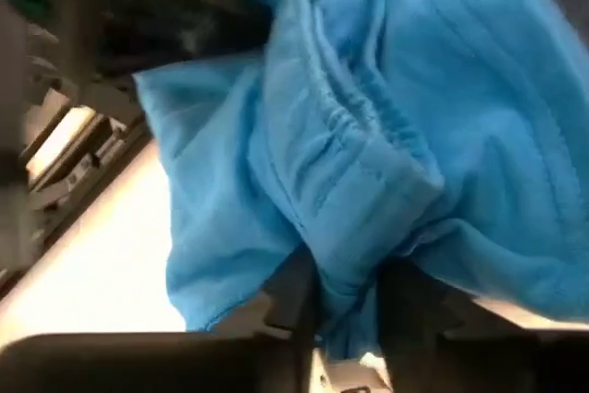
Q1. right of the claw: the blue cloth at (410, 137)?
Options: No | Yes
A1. Yes

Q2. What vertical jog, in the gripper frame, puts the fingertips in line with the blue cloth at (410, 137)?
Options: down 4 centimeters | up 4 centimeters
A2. up 4 centimeters

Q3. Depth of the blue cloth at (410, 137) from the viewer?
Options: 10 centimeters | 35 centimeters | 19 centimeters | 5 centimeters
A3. 10 centimeters

